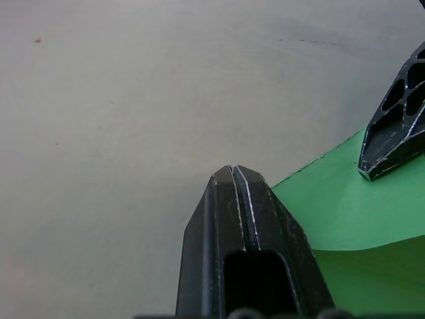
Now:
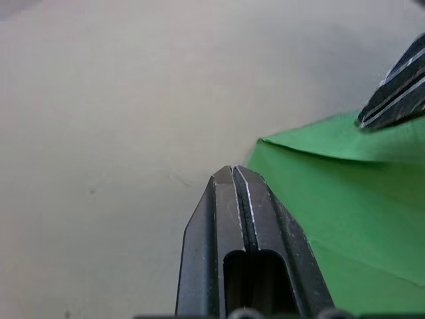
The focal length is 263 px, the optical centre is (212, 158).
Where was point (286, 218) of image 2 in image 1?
on the gripper
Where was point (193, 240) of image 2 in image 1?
on the gripper
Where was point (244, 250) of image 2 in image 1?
on the gripper
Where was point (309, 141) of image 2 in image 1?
hidden
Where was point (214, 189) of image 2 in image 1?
on the gripper
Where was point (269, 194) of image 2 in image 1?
on the gripper
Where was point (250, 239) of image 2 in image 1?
on the gripper
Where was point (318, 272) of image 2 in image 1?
on the gripper
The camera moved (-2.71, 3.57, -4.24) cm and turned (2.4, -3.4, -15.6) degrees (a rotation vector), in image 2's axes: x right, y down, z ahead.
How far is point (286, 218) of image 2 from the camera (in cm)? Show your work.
Match in image 1: it moves with the camera, so can't triangulate
Estimated depth ≈ 6.7 cm
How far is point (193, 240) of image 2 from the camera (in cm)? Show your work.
Match in image 1: it moves with the camera, so can't triangulate
Estimated depth ≈ 6.2 cm
